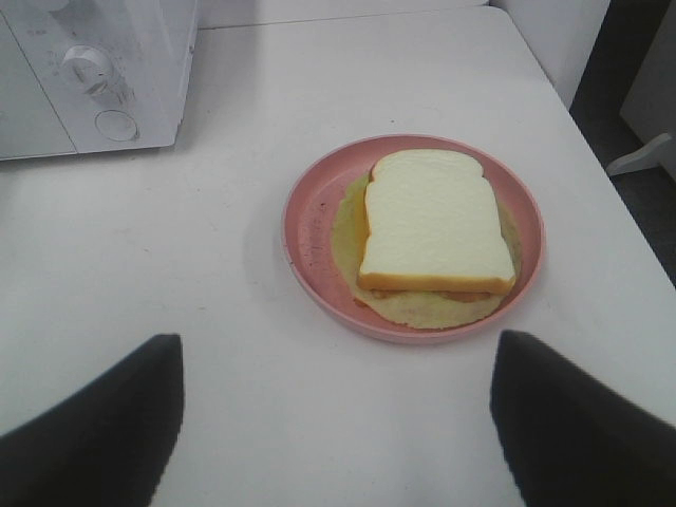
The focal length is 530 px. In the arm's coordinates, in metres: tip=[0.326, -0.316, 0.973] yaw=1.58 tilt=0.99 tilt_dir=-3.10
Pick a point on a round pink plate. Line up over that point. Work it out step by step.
Round pink plate: pixel (307, 226)
Spot straight below the gripper: below the picture
Gap right in the picture ≈ -0.029 m
Gap up in the picture ≈ 0.222 m
Picture right, in the arm's axes = (cos(yaw), sin(yaw)) = (cos(1.58), sin(1.58)) = (-0.009, 1.000)
Picture up, in the arm's axes = (-sin(yaw), cos(yaw)) = (-1.000, -0.009)
Move = gap right · picture right + gap up · picture up = -0.029 · (-0.009, 1.000) + 0.222 · (-1.000, -0.009) = (-0.222, -0.031) m
New position = tip + move = (0.326, -0.316) + (-0.222, -0.031) = (0.104, -0.347) m
Distance to move = √((-0.222)² + (-0.031)²) = 0.224 m
Lined up to begin with (within 0.02 m)? 0.224 ≥ 0.02, so no
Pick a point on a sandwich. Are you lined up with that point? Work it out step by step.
Sandwich: pixel (433, 222)
Spot straight below the gripper: below the picture
Gap right in the picture ≈ 0.069 m
Gap up in the picture ≈ 0.191 m
Picture right, in the arm's axes = (cos(yaw), sin(yaw)) = (cos(1.58), sin(1.58)) = (-0.009, 1.000)
Picture up, in the arm's axes = (-sin(yaw), cos(yaw)) = (-1.000, -0.009)
Move = gap right · picture right + gap up · picture up = 0.069 · (-0.009, 1.000) + 0.191 · (-1.000, -0.009) = (-0.192, 0.067) m
New position = tip + move = (0.326, -0.316) + (-0.192, 0.067) = (0.134, -0.249) m
Distance to move = √((-0.192)² + 0.067²) = 0.203 m
Lined up (within 0.02 m)? 0.203 ≥ 0.02, so no
